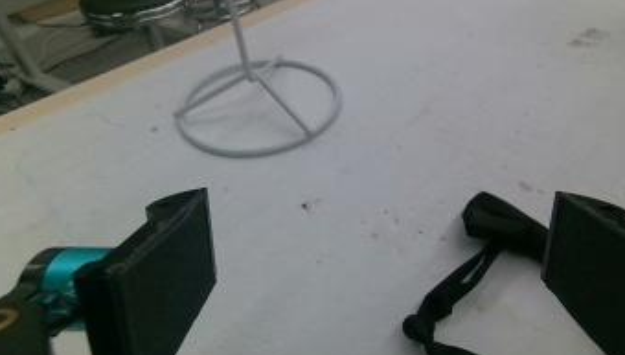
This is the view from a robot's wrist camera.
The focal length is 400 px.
Q1. Say the depth of pixel (x=624, y=352). Give it in centimeters.
A1. 6.8 cm

Q2. From the camera, how far is pixel (x=22, y=100)? Give it in centimeters.
A2. 158.2 cm

Q3. Give me the depth of pixel (x=291, y=153). Give it in centimeters.
A3. 29.5 cm

Q4. Length of the straight line joining pixel (x=578, y=45) and pixel (x=92, y=186)? Give it in centimeters.
A4. 44.9 cm

Q5. Is pixel (x=434, y=184) nearer than 54 cm to the camera or not? (yes/no)
A5. yes

Q6. Which of pixel (x=578, y=45) or pixel (x=92, y=186) is the shorter distance from the camera?
A6. pixel (x=92, y=186)

Q7. At what distance from the camera does pixel (x=410, y=157) appear? Give it in centimeters.
A7. 28.3 cm

